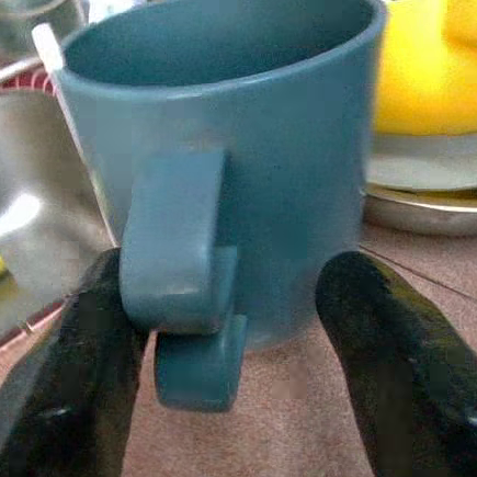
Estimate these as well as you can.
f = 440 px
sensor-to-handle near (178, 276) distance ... 2.8 inches
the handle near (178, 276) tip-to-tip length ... 2.0 inches
